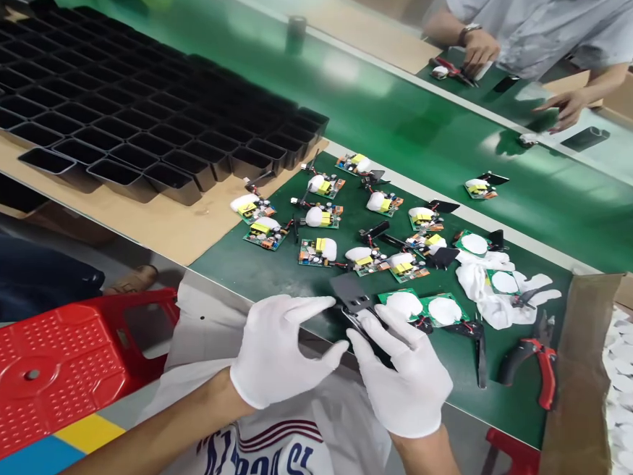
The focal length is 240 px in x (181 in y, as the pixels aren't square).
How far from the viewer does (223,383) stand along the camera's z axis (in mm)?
270

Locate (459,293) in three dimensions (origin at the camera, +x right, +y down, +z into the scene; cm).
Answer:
(21.7, 11.2, 37.7)

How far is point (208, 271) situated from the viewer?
30.8cm

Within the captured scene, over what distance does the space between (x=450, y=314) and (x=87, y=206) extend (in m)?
0.52

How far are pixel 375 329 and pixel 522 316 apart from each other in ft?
0.92

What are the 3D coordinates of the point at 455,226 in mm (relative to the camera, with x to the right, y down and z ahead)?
(248, -26, 437)

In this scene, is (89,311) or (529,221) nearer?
(89,311)

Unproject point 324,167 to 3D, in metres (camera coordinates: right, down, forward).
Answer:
(0.014, -0.167, 0.426)

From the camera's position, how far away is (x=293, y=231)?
1.154ft

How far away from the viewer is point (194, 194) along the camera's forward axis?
0.33 meters

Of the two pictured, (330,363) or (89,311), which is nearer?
(330,363)

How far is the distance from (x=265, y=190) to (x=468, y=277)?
0.36 metres

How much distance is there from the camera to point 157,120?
322 millimetres

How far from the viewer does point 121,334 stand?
0.53 m

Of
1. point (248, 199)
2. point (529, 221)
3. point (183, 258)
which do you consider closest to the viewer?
point (183, 258)

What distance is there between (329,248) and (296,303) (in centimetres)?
11.0

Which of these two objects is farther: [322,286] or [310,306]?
[322,286]

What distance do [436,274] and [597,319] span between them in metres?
0.23

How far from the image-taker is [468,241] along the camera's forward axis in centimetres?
40.2

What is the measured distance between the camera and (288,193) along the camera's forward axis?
382 mm

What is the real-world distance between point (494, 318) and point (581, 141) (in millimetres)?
735

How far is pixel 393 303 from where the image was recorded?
1.055 ft

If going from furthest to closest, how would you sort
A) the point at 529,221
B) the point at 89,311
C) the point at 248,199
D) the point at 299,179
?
1. the point at 529,221
2. the point at 89,311
3. the point at 299,179
4. the point at 248,199
